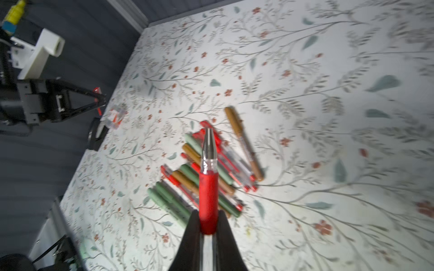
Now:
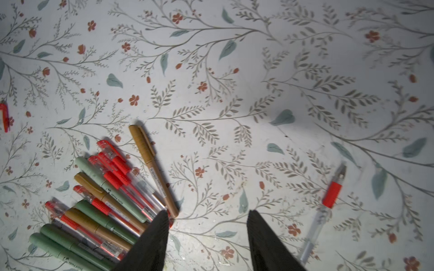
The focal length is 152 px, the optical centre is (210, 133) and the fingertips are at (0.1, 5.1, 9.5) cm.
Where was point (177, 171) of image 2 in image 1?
[262, 142]
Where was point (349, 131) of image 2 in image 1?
out of view
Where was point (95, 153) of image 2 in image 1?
[197, 131]
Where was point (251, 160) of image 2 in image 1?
[345, 127]
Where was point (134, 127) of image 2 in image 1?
[228, 108]
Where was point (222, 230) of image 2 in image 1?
[314, 201]
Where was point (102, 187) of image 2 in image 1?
[200, 153]
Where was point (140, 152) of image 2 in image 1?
[231, 128]
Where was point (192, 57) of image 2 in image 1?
[276, 55]
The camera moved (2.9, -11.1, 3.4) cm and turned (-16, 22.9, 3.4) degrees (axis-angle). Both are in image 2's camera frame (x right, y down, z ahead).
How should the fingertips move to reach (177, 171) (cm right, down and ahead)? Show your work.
Match in image 1: (262, 142)
Lens distortion: small
Without the rotation = (262, 142) rotated by (16, -22.9, -3.4) degrees = (199, 98)
Shift in y = 98 - 171 = -73 px
Pixels from centre = 98 - 133 = -35 px
Depth = (focal length · move down - pixels from centre · move ahead) / shift = (152 · (-11.1) - (-35) · 3.4) / (-73) = (-1687.2 - (-119)) / (-73) = -1568.2 / (-73) = 21.5 cm
Right of the camera ≈ -4.6 cm
Down from the camera ≈ 5.0 cm
Offset = (right, down, depth) - fingertips = (-4.6, 5.0, 21.5) - (0.1, 5.1, 9.5) = (-4.7, -0.1, 12.0) cm
Between the fingers? no
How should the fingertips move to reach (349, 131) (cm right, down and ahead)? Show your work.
Match in image 1: out of view, so can't triangulate
Estimated depth ≈ 18.9 cm
Right of the camera = (x - centre x) · depth / focal length = (349 - 210) · 18.9 / 152 = 17.3 cm
Down from the camera = (y - centre y) · depth / focal length = (131 - 133) · 18.9 / 152 = -0.2 cm
Offset = (right, down, depth) - fingertips = (17.3, -0.2, 18.9) - (0.1, 5.1, 9.5) = (17.2, -5.3, 9.4) cm
Between the fingers? no
